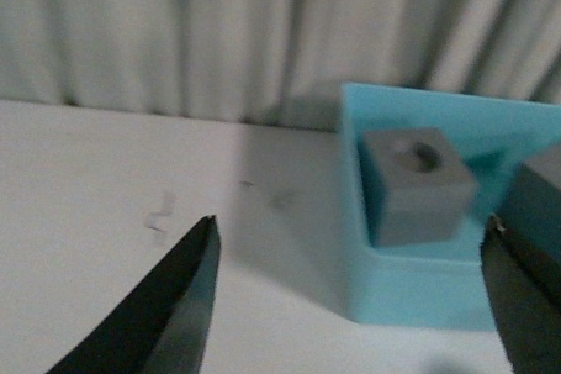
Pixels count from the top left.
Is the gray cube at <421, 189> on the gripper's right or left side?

Right

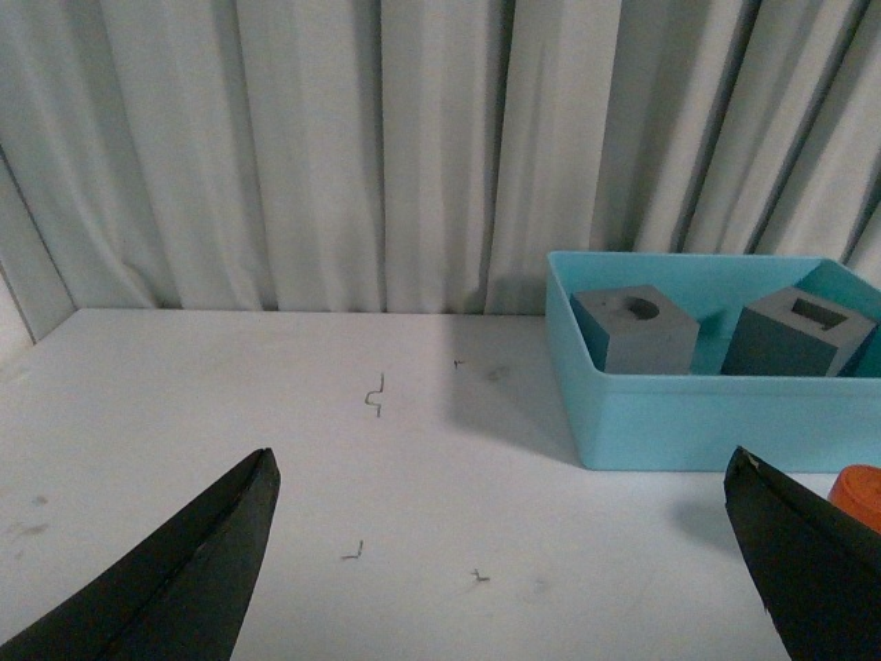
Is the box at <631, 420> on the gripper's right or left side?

Right

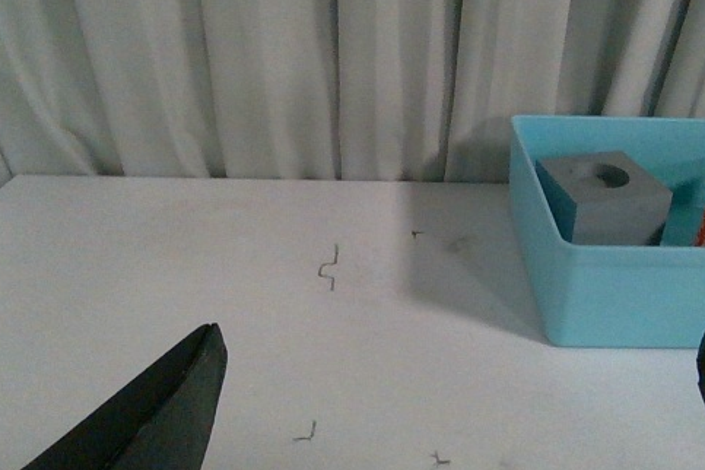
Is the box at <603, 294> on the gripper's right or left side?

Right

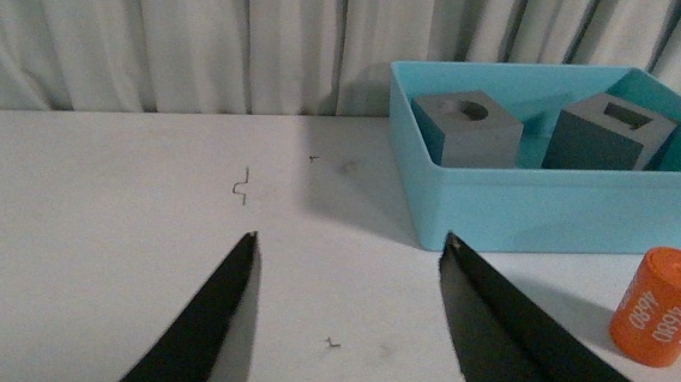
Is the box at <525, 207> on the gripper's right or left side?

Right

